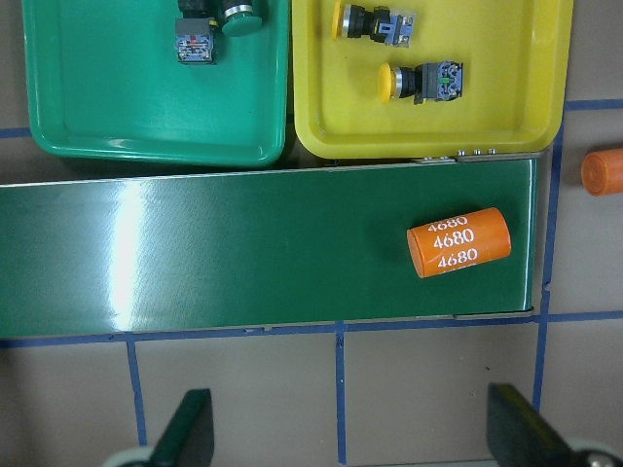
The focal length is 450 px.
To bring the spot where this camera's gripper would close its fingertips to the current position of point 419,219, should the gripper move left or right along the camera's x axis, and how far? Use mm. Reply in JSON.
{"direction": "right", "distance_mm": 88}

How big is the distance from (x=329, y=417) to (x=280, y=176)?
0.32m

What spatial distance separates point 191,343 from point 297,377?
13.2cm

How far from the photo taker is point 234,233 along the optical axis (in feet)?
1.41

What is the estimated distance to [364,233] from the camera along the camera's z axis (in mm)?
431

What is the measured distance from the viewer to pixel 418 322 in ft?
1.73

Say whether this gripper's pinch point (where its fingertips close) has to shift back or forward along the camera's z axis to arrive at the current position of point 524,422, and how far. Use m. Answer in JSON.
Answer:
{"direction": "back", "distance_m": 0.040}

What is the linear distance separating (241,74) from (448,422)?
475mm

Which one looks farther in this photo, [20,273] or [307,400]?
[307,400]

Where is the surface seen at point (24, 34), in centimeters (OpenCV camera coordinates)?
(-27.8, -19.2, 43.3)

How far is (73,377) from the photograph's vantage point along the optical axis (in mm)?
543

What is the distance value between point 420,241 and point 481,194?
78 millimetres

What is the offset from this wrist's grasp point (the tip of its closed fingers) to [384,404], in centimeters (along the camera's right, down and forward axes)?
(7.6, 15.1, 39.4)

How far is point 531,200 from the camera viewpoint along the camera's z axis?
429 mm

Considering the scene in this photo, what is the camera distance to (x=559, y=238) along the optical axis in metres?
0.51

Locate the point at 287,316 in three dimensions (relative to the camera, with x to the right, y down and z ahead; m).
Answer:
(-0.026, 0.082, 0.447)

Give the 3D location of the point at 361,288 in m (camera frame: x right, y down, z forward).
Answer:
(0.047, 0.054, 0.442)

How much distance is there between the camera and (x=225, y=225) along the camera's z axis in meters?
0.43

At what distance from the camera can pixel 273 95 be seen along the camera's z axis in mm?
455

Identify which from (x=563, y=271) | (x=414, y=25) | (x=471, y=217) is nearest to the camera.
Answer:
(x=471, y=217)

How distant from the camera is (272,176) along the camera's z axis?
0.42 metres

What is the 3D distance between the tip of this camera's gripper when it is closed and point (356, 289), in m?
0.28

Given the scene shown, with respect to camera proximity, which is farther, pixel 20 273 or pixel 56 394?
pixel 56 394

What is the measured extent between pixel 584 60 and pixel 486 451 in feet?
1.55

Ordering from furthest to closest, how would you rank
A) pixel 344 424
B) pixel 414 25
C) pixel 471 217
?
pixel 344 424
pixel 414 25
pixel 471 217

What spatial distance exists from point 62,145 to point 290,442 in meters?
0.43

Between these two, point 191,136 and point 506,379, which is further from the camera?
point 506,379
